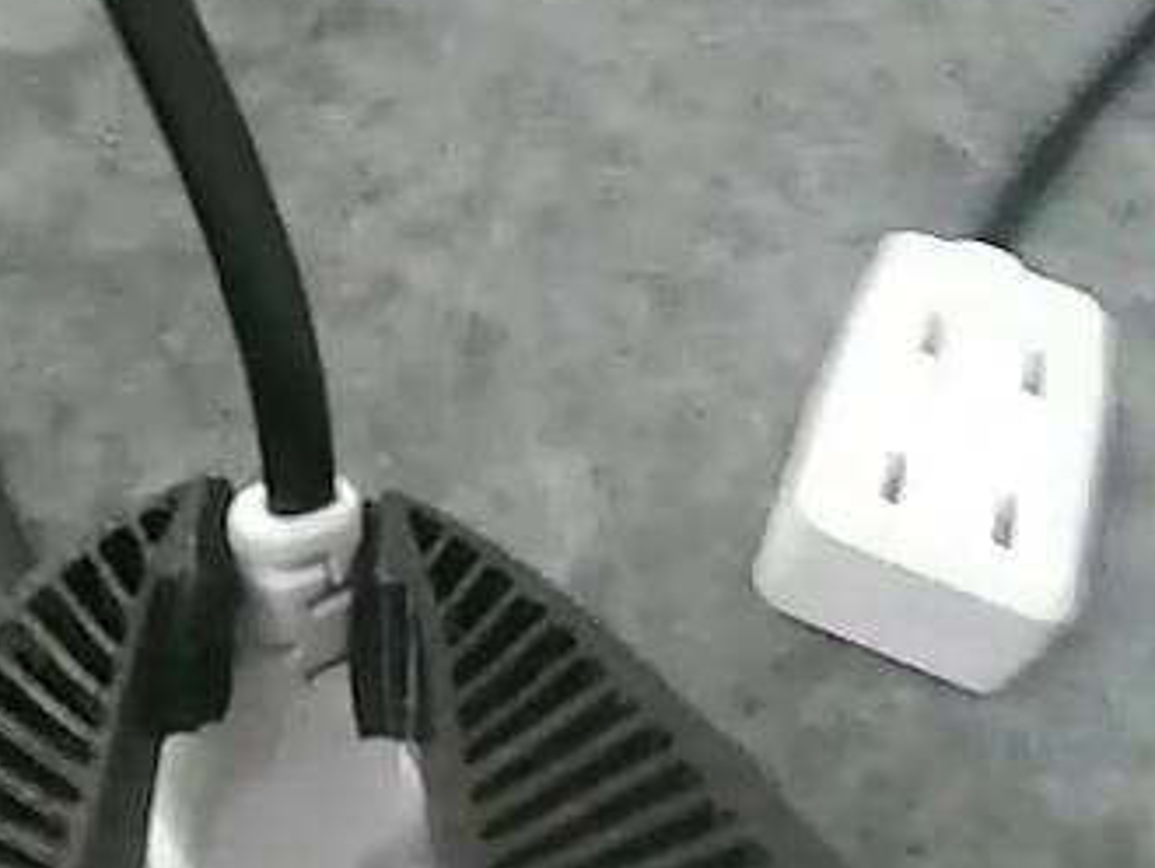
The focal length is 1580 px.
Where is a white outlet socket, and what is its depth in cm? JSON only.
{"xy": [943, 453], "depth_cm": 17.0}
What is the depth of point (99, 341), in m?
0.199
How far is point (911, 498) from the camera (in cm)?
16.6
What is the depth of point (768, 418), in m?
0.195
